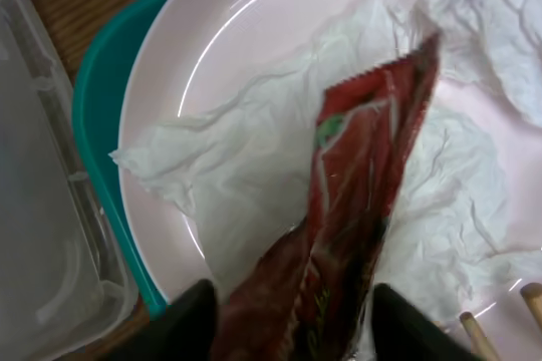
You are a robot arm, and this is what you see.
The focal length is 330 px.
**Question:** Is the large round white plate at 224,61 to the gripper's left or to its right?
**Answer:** left

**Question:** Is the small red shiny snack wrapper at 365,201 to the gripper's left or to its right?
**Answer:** right

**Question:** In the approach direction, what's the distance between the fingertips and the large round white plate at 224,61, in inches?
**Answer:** 2.7

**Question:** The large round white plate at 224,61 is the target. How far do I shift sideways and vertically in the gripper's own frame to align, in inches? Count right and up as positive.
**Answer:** (-1.1, 2.3)

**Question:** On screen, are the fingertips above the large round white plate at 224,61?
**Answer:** no

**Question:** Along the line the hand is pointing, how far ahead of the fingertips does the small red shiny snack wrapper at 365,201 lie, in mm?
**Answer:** 9

